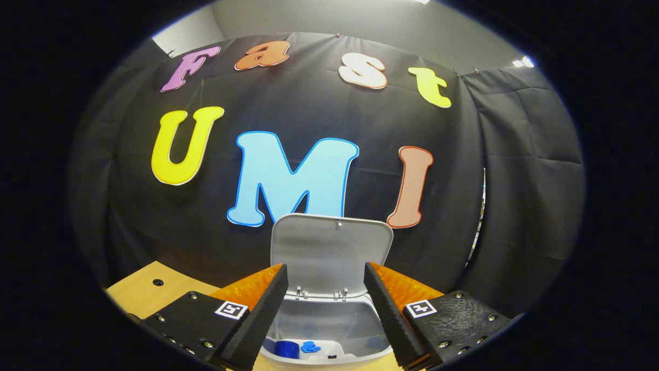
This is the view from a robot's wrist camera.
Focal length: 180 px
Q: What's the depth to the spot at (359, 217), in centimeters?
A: 47.1 centimeters
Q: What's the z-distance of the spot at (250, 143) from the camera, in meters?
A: 0.421 meters
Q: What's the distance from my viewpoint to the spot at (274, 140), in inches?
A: 17.0 inches
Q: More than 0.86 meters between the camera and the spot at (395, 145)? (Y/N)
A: N
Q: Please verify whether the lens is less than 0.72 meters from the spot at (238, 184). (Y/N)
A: Y
